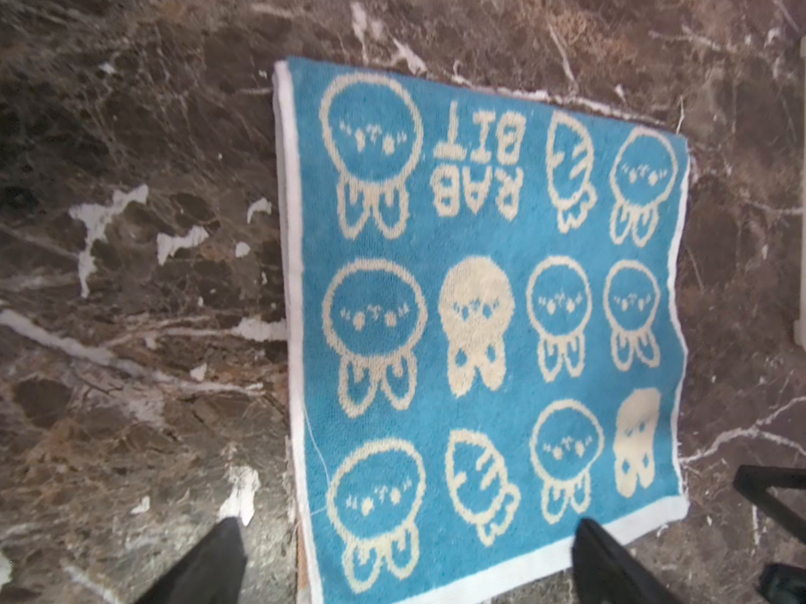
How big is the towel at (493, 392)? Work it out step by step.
True size ~ 25.6 cm
Opposite edges: (479, 93), (503, 591)
Size in pixels = sqrt((503 - 479)**2 + (591 - 93)**2) = 499 px
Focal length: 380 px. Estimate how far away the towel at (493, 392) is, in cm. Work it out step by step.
Depth = focal length * true size / size in pixels = 380 * 25.6 / 499 = 19.5 cm
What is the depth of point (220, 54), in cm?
16.3
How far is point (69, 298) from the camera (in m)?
0.143
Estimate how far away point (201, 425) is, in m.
0.160
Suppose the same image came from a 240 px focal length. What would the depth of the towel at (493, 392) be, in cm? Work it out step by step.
Depth = focal length * true size / size in pixels = 240 * 25.6 / 499 = 12.3 cm
